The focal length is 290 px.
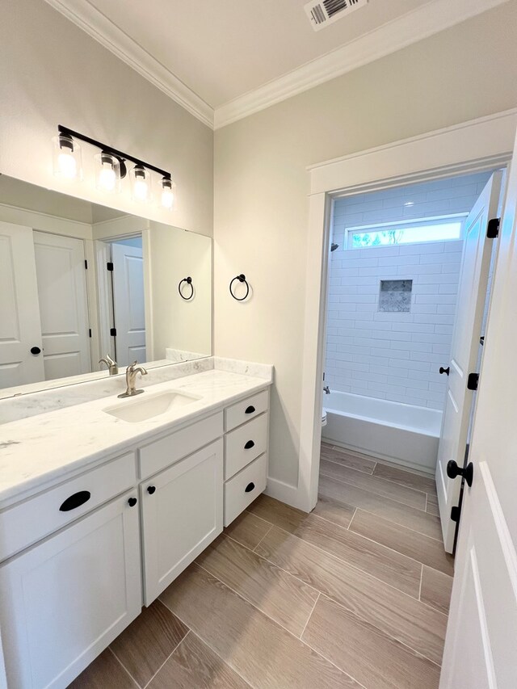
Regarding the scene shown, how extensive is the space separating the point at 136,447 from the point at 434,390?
114 inches

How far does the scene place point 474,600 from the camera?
628 mm

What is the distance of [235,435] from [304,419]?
481mm

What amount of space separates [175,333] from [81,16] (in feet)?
5.13

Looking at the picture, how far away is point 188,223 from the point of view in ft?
6.38

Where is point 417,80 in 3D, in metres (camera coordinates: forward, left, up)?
(1.36, -0.75, 1.25)

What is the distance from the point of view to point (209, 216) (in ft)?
6.83

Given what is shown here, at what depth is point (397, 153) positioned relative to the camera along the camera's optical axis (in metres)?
1.42

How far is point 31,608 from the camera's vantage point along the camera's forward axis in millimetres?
852

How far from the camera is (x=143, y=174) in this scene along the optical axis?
5.10 ft

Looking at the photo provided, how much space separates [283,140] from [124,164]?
3.07 ft

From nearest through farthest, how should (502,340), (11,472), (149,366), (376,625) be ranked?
1. (502,340)
2. (11,472)
3. (376,625)
4. (149,366)

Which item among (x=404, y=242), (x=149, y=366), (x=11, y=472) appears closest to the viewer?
(x=11, y=472)

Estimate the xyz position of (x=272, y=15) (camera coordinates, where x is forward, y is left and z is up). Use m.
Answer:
(1.32, -0.06, 1.50)

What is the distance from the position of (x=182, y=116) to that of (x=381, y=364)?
285 cm

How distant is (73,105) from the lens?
1309mm

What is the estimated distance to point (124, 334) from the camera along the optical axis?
171cm

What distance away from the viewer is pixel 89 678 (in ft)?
3.46

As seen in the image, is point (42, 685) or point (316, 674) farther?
point (316, 674)

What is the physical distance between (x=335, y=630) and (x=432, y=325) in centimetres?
259

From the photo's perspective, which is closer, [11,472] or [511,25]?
[11,472]

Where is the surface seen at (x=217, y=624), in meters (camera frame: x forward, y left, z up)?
(1.25, 0.18, -1.21)

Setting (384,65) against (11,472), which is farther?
(384,65)
